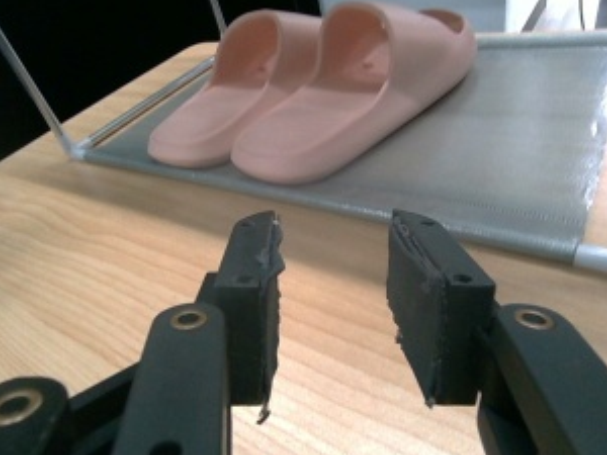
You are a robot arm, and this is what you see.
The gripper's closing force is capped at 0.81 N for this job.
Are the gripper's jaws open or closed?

The gripper's jaws are open, with a gap between them.

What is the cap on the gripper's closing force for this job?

The closing force is capped at 0.81 N.

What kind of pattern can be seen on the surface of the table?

The table has a pattern of fine, streaky grain lines.

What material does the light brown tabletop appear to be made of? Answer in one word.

Wood

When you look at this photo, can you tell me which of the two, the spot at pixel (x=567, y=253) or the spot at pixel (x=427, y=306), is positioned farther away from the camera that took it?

spot at pixel (x=567, y=253)

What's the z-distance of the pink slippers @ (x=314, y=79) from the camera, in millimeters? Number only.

362

